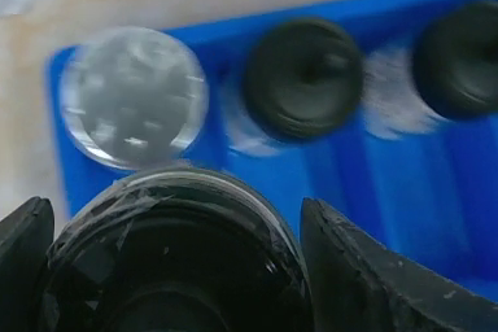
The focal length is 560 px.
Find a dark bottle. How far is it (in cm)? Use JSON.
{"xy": [174, 317], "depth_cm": 8.5}
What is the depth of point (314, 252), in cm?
13.0
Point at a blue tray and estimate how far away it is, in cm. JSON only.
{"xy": [437, 196], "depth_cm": 39.0}
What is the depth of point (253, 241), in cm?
10.6
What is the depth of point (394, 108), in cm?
33.4
